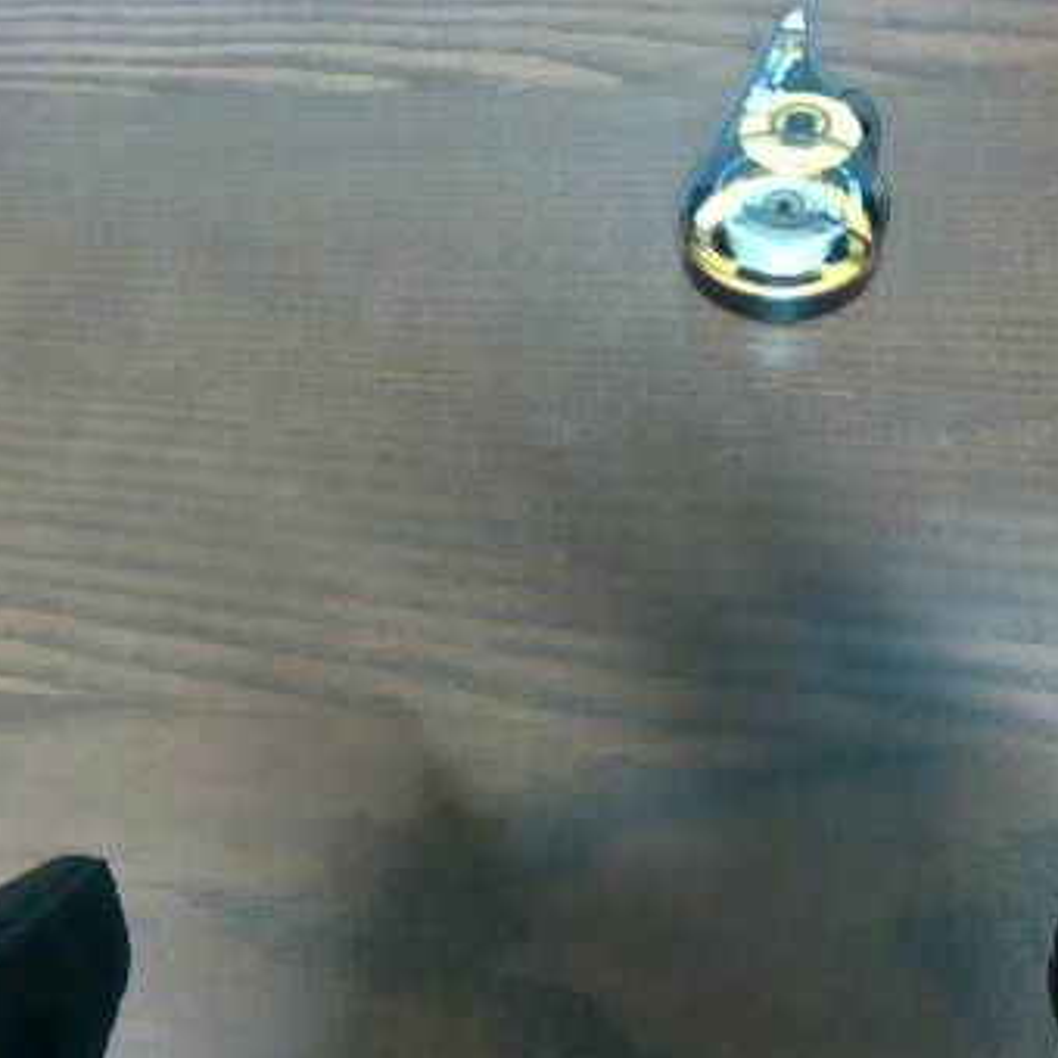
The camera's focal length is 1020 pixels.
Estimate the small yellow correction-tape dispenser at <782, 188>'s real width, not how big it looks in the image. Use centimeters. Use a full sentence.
The span of the small yellow correction-tape dispenser at <782, 188> from edge to edge is 4.6 cm.
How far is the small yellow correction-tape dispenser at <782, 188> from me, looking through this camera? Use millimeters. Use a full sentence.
Looking through the camera, the small yellow correction-tape dispenser at <782, 188> is about 227 mm away.
